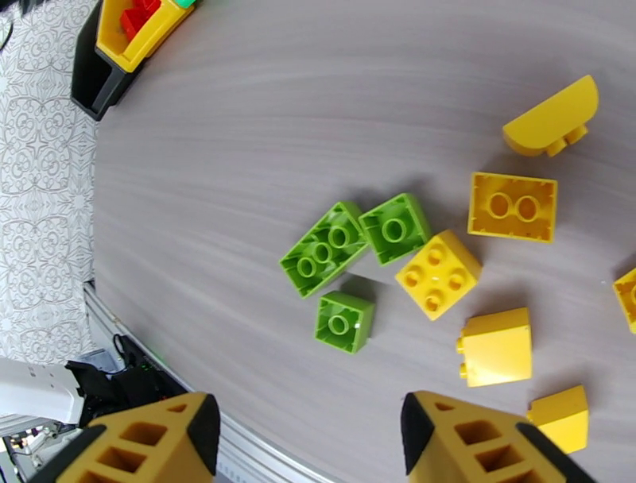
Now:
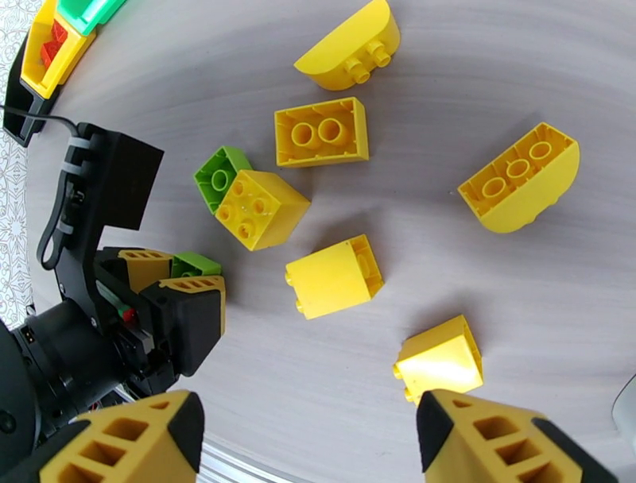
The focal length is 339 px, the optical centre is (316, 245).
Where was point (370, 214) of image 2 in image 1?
[534, 290]
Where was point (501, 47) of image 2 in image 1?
out of view
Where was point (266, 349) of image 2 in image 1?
[399, 393]
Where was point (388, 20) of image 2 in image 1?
[596, 106]
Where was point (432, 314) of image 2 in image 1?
[559, 382]
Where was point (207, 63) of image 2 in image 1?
[365, 77]
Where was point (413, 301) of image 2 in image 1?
[549, 370]
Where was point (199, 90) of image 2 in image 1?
[355, 106]
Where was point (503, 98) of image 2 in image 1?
out of view
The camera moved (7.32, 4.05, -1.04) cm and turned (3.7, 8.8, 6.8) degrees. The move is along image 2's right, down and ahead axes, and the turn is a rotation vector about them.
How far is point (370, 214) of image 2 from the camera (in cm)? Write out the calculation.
Same point in image 1: (534, 290)
Lens distortion: too large to triangulate
Depth ≈ 18.8 cm
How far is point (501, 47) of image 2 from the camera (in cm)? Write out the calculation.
Same point in image 1: out of view, so can't triangulate
Depth ≈ 14.2 cm
